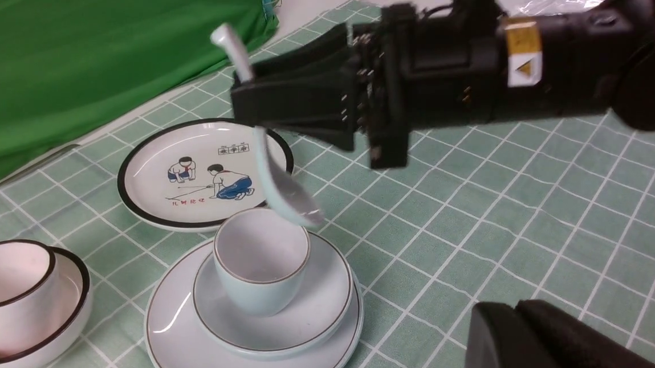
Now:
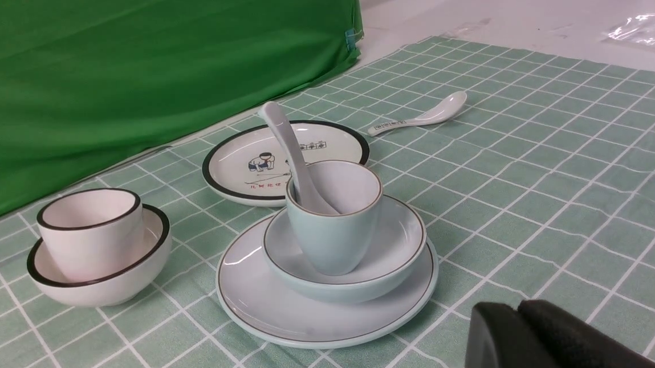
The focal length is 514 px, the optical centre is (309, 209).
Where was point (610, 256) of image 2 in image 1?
[516, 282]
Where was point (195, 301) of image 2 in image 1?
[124, 353]
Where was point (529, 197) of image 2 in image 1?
[445, 213]
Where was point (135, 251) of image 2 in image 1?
[56, 308]
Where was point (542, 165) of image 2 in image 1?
[456, 174]
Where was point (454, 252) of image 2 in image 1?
[377, 281]
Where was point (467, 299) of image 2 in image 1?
[389, 337]
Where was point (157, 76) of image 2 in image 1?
[55, 69]
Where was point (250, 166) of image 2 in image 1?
[170, 175]
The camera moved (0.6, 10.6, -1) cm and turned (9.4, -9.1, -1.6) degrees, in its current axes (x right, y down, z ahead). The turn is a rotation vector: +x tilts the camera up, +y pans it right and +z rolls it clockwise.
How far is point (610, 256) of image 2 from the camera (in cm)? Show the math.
Same point in image 1: (516, 282)
Lens distortion: small
Without the rotation = (516, 282) rotated by (-9.4, 9.1, 1.6) degrees = (626, 389)
Shift in y = 389 - 256 = 133 px
Pixels from centre = 389 - 209 = 180 px
Depth = (focal length · move down - pixels from centre · move ahead) / shift = (514 · 10.6 - 180 · (-1)) / 133 = (5448.4 - (-180)) / 133 = 5628.4 / 133 = 42.3 cm
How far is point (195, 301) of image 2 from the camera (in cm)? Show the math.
Same point in image 1: (124, 353)
Lens distortion: small
Without the rotation = (124, 353) rotated by (-9.4, 9.1, 1.6) degrees = (199, 436)
Shift in y = 436 - 301 = 135 px
Pixels from centre = 436 - 209 = 227 px
Depth = (focal length · move down - pixels from centre · move ahead) / shift = (514 · 10.6 - 227 · (-1)) / 135 = (5448.4 - (-227)) / 135 = 5675.4 / 135 = 42.0 cm
